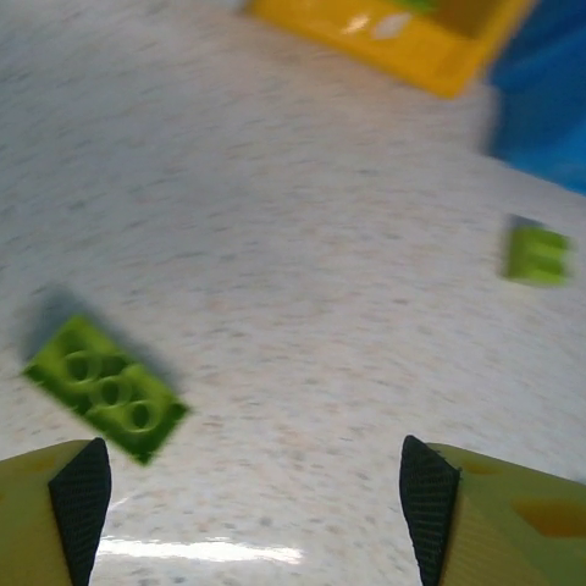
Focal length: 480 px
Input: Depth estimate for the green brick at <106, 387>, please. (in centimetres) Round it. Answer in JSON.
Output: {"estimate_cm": 19}
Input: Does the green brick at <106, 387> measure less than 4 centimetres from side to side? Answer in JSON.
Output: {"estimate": true}
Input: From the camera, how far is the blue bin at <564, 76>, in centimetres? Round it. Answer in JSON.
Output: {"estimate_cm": 25}
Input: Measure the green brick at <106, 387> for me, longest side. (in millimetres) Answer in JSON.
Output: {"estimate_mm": 61}
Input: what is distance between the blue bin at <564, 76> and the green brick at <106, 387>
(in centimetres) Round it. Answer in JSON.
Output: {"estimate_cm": 28}
